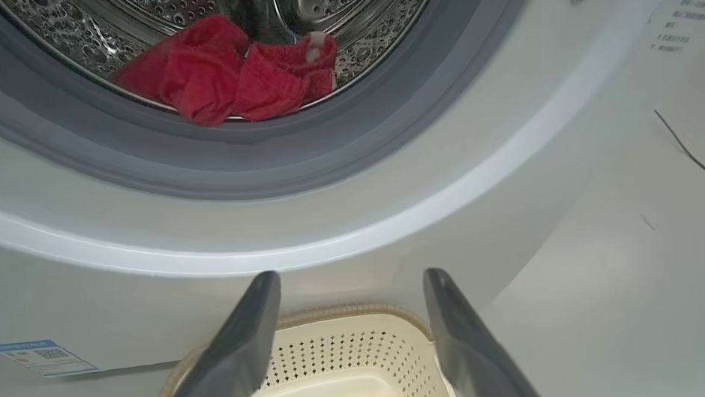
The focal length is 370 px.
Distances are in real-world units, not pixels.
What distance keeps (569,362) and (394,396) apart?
258 mm

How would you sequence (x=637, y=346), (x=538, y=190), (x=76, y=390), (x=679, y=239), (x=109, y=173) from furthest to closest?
1. (x=679, y=239)
2. (x=637, y=346)
3. (x=76, y=390)
4. (x=538, y=190)
5. (x=109, y=173)

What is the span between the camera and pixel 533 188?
0.996 feet

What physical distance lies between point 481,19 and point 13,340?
46.3 centimetres

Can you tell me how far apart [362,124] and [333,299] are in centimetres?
20.5

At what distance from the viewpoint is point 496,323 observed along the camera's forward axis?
1.746 ft

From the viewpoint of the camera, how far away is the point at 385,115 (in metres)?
0.248

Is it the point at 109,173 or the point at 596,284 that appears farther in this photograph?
the point at 596,284

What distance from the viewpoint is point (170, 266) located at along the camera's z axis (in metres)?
0.290

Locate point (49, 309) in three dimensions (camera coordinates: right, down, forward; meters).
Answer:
(-0.253, 0.093, 0.296)

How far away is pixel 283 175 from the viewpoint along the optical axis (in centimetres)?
25.9

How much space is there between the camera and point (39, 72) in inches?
8.22

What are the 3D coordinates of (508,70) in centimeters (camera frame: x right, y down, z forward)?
(9.5, -7.8, 23.1)

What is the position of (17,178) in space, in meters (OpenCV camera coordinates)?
(-0.204, -0.013, 0.218)

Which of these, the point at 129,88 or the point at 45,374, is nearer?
the point at 129,88

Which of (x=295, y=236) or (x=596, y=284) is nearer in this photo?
(x=295, y=236)

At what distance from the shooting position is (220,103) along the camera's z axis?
0.274 meters

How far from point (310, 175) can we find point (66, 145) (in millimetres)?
146

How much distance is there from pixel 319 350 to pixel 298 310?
0.234ft

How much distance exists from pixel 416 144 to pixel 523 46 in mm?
87

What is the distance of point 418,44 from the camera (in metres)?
0.243

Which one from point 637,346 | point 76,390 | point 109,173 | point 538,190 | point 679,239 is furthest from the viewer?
point 679,239

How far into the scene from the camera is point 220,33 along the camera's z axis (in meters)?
0.309
